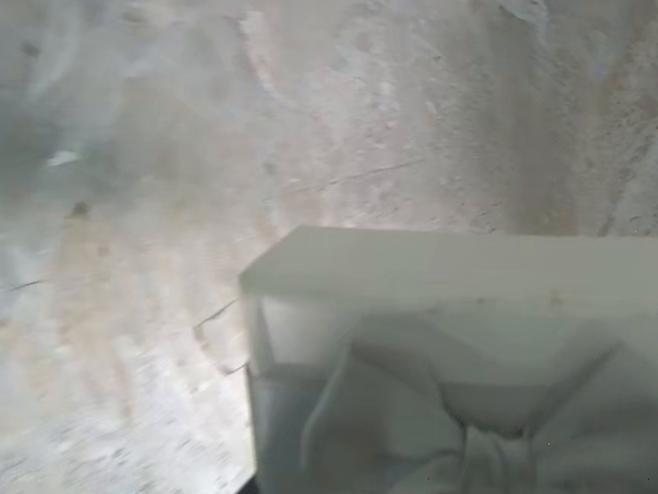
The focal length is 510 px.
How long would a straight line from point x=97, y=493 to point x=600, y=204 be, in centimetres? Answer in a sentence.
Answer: The direct distance between point x=97, y=493 and point x=600, y=204 works out to 21.2 cm.
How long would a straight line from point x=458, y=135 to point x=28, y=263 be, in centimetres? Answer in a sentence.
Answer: The direct distance between point x=458, y=135 and point x=28, y=263 works out to 16.2 cm.
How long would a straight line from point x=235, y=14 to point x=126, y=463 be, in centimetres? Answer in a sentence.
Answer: The direct distance between point x=235, y=14 and point x=126, y=463 works out to 15.8 cm.
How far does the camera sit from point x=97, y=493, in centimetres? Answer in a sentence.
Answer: The distance from the camera to point x=97, y=493 is 23.8 cm.
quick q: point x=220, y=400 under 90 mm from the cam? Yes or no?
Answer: no
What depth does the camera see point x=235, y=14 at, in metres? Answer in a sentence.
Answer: From the viewpoint of this photo, point x=235, y=14 is 0.162 m away.
